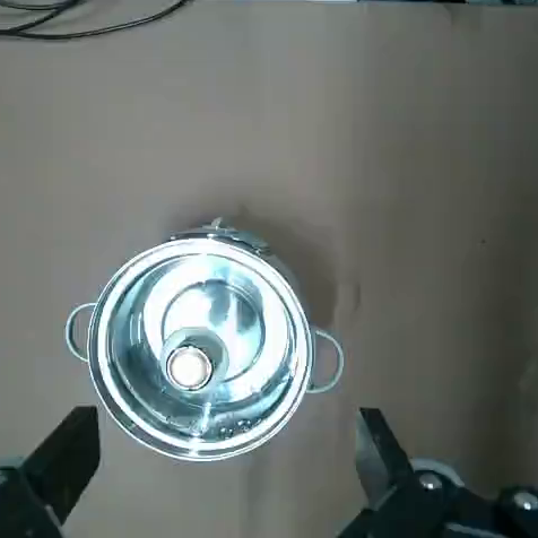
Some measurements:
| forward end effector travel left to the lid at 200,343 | 0.264m |
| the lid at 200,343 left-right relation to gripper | Left |
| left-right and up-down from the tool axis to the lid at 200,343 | Left: 0.048m, down: 0.051m |
